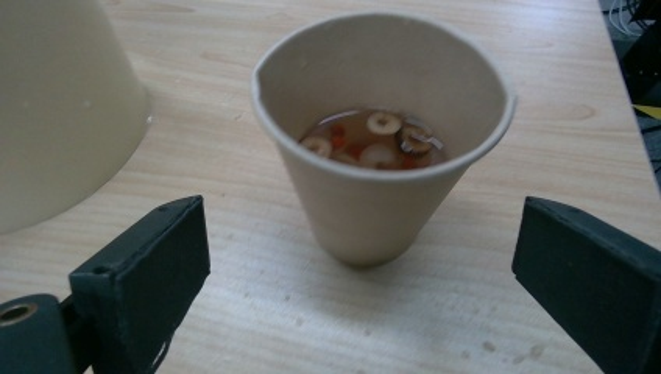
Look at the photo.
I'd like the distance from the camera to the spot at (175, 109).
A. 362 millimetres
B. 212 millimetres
B
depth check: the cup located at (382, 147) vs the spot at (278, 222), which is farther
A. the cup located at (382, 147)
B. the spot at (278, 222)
B
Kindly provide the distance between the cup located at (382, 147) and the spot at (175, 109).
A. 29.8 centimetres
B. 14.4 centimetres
B
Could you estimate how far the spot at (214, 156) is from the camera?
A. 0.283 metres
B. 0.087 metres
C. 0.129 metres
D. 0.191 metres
D
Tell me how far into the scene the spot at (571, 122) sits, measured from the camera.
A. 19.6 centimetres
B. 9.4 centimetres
A
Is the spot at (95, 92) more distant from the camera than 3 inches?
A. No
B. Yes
B
